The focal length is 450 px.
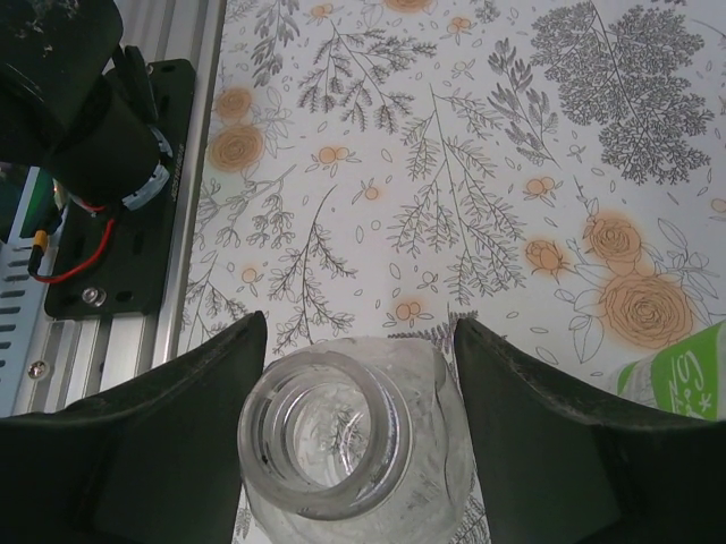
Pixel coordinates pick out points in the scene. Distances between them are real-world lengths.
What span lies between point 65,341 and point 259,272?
0.124 metres

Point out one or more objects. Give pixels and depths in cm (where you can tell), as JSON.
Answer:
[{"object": "colourless clear plastic bottle", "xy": [329, 442]}, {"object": "flower-and-fern printed tabletop", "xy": [454, 170], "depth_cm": 27.5}]

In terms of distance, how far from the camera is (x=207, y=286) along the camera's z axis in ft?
0.876

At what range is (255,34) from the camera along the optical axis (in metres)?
0.347

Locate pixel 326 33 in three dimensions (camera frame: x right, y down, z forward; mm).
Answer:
(-30, -180, 337)

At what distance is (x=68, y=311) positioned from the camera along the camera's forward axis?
0.263 meters

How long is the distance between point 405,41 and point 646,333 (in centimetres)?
25.0

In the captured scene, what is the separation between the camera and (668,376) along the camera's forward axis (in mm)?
150

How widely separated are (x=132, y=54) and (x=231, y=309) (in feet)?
0.558

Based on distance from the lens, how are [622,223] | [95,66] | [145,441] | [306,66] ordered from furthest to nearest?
[306,66], [622,223], [95,66], [145,441]

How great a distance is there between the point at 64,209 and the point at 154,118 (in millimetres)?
89

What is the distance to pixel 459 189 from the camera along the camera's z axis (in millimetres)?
270

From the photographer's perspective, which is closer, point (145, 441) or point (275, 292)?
point (145, 441)

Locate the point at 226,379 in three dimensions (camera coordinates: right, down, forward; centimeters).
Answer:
(-3.4, 2.6, 10.8)

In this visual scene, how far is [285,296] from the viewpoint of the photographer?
258 millimetres

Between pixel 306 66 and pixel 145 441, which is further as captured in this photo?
pixel 306 66

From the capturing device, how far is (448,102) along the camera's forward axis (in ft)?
0.972

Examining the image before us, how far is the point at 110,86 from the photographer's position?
0.241 meters
